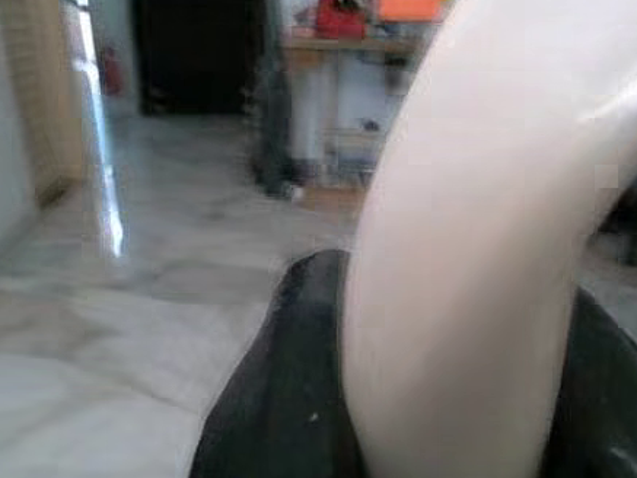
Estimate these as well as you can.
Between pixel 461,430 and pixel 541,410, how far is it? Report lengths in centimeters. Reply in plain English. About 0.9 centimetres apart.
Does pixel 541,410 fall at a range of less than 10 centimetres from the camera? yes
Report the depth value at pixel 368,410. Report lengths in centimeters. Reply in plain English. Estimated at 5.7 centimetres.
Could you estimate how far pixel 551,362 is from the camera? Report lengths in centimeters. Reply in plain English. The depth is 5.5 centimetres.
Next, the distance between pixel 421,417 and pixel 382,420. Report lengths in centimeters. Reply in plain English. It's about 0.4 centimetres.
